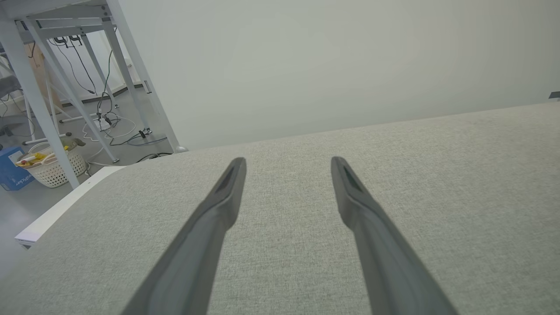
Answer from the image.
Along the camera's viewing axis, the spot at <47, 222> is 56.0 cm out.
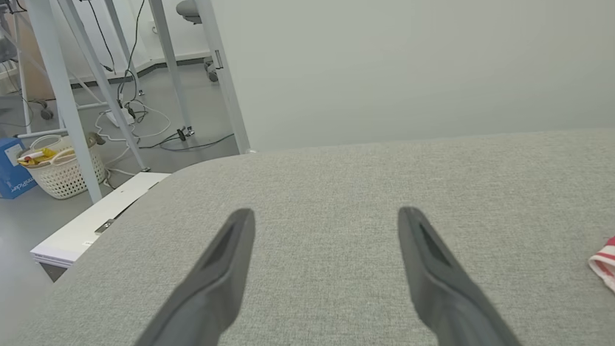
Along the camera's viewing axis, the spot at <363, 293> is 24.8 cm out.
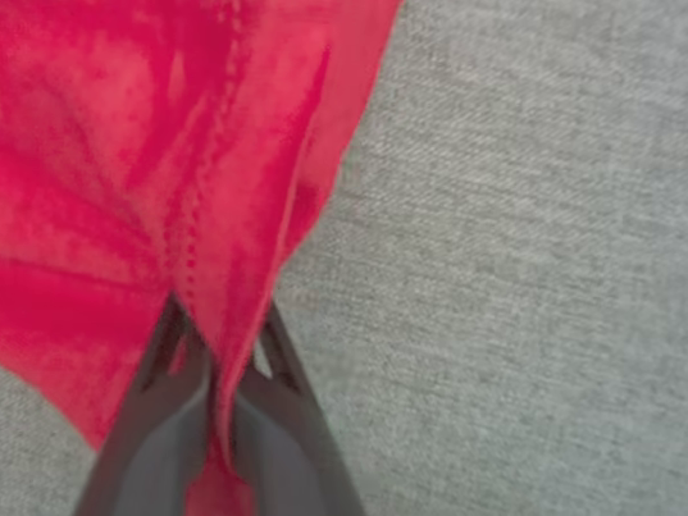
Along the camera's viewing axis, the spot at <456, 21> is 12.1 cm out.
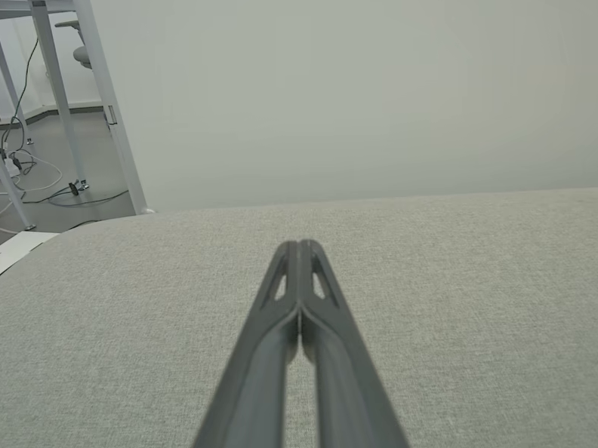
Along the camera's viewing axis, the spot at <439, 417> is 21.9 cm out.
